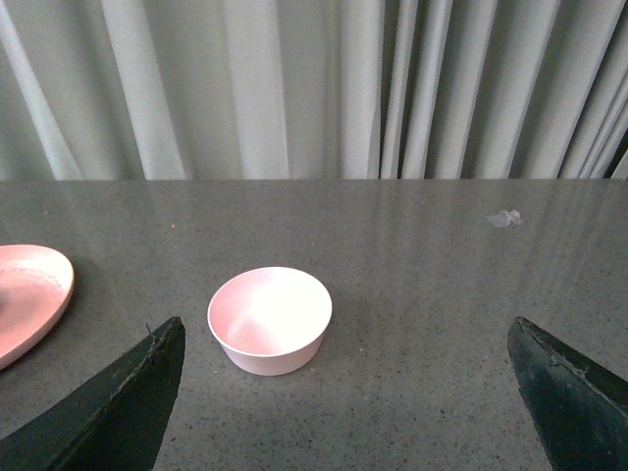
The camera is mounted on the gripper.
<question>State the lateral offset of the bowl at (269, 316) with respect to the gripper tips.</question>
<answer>Left 5.9 centimetres</answer>
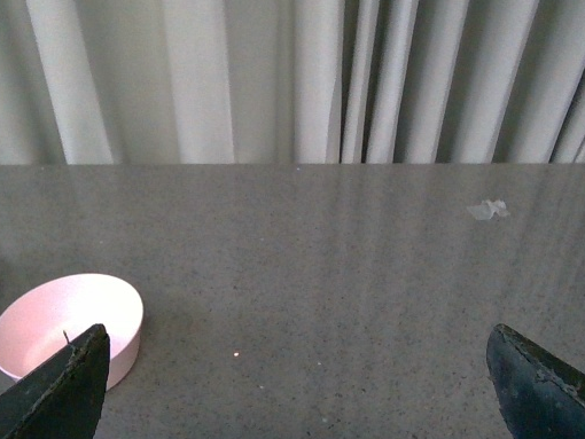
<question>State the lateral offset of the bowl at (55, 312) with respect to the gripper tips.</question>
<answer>Left 19.7 centimetres</answer>
